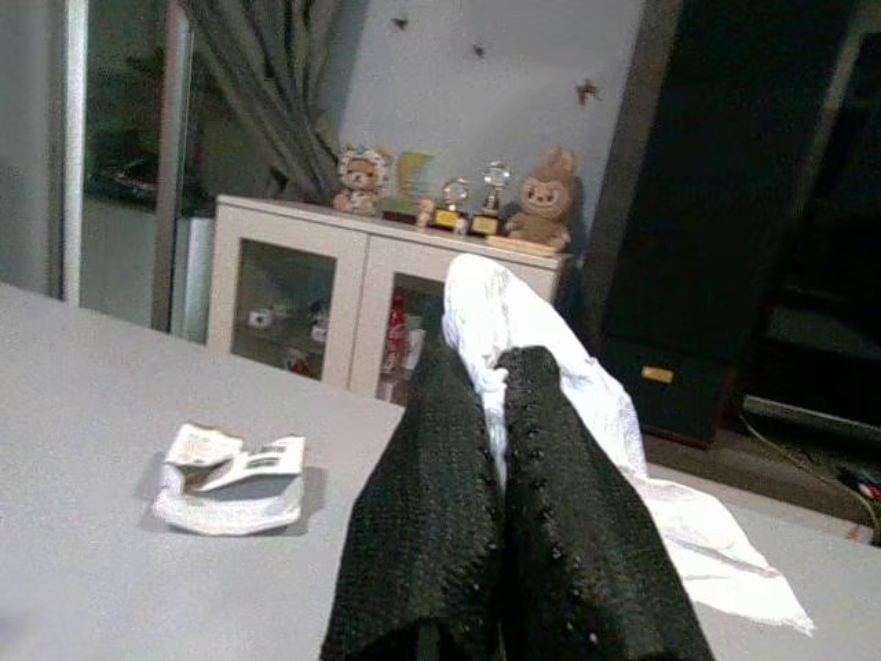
If the white plastic wrapper were pushed toward the left edge of the photo, would it get horizontally farther from the white tissue?
A. yes
B. no

A

Leaving out the nearer of the white plastic wrapper and the white tissue to the camera, is the white tissue the one left?
A. no
B. yes

A

A lid slides in horizontally and hides the white tissue only after hiding the white plastic wrapper. From which side of the image does it enter: right or left?
A. left
B. right

A

